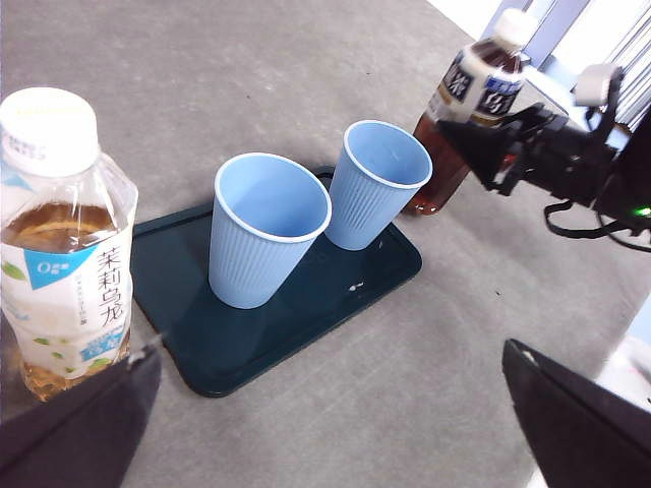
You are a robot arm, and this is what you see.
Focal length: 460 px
From the camera's point of view, is the spot at pixel (429, 169) or the pale bottle at pixel (64, 245) farther away? Answer in a sentence.
The spot at pixel (429, 169) lies farther out.
What's the straight distance from the tray at pixel (296, 306) over to the spot at pixel (315, 272)? Tell me briefly.
~0.043 meters
Tell me the distance between the dark bottle at pixel (470, 113) and the pale bottle at pixel (64, 245). Tell me briefly.
approx 0.352 meters
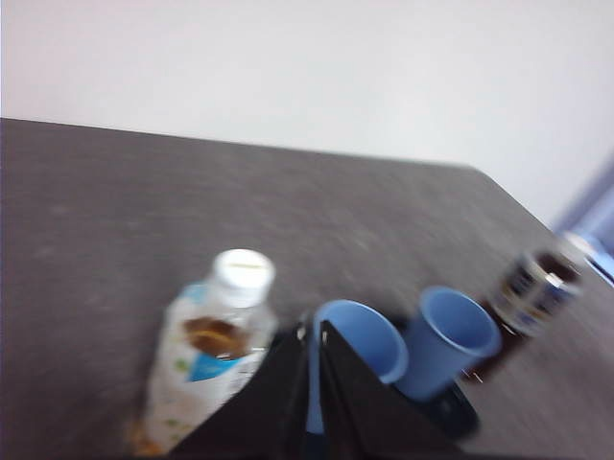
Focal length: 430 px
From the camera's point of view, is the pale bottle at pixel (213, 350) or the cups at pixel (360, 335) farther away? Answer in a sentence.
The cups lie farther out.
What's the straight distance from the pale bottle at pixel (213, 350) over to the cups at pixel (360, 335)? Tell me briefly.
~0.195 meters
Tell me the distance between the spot at pixel (22, 124) and the spot at pixel (499, 244). Tell me briefly.
approx 0.798 meters
